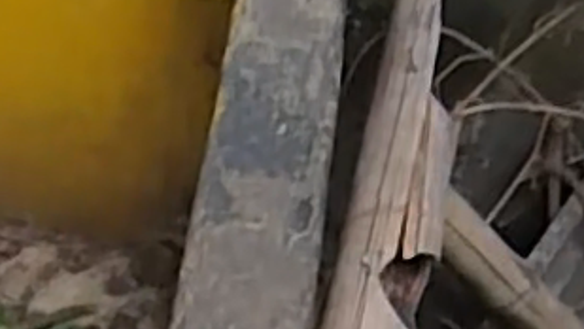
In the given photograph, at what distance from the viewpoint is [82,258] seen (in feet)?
5.132

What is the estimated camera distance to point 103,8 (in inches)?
46.69

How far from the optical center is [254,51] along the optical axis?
845 mm

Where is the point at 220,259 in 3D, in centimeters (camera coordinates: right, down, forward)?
(-4.8, 6.4, 72.5)

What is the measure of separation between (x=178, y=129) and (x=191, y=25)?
20.0 centimetres

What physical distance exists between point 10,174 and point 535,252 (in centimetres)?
71.7

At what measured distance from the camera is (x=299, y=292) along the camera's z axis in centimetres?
72.2

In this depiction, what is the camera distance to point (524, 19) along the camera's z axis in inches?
44.32

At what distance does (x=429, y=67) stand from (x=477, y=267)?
192 mm

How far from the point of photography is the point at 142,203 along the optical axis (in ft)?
4.932

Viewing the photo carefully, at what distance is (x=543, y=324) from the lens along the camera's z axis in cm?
107.9

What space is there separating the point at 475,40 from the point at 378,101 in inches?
9.77

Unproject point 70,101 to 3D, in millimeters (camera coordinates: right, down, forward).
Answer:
(-277, -80, 1336)

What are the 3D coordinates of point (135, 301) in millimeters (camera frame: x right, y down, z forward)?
(-225, 197, 1532)

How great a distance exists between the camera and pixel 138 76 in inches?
50.23

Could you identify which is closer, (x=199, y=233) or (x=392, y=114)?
(x=199, y=233)

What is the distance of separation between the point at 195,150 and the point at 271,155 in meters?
0.598

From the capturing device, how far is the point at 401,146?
900mm

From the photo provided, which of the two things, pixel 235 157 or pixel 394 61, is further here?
pixel 394 61

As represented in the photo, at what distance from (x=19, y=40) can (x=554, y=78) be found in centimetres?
61.5
